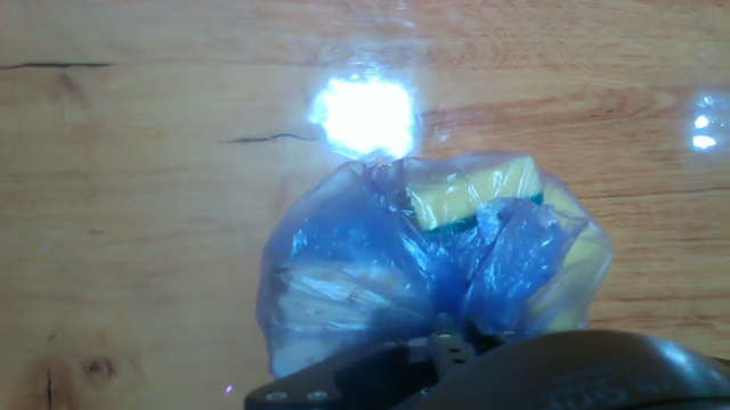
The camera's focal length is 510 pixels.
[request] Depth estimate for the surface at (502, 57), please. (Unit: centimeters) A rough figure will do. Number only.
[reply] 39
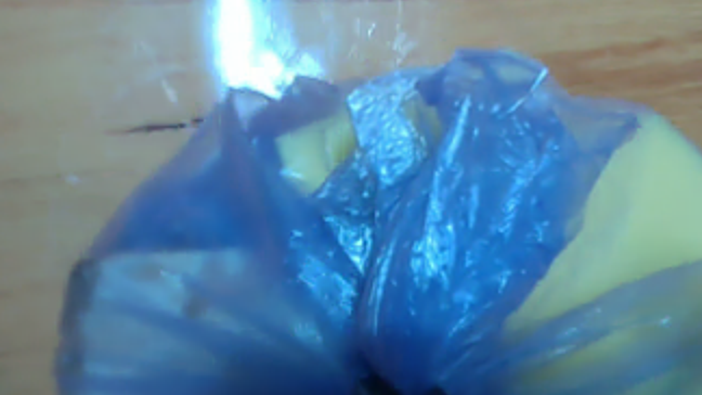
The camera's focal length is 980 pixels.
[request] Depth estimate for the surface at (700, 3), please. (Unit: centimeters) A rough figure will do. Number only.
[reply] 46
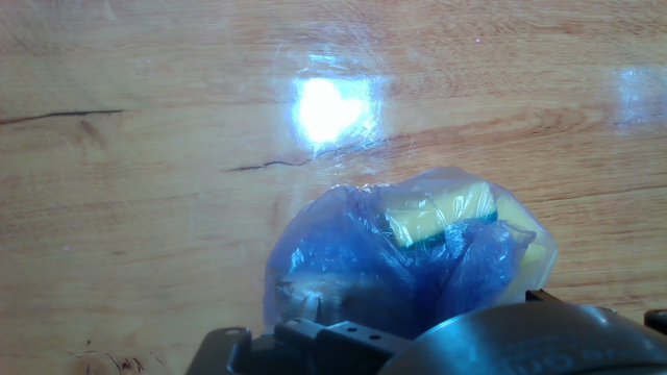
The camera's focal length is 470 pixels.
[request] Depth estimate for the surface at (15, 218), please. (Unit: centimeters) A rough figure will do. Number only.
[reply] 43
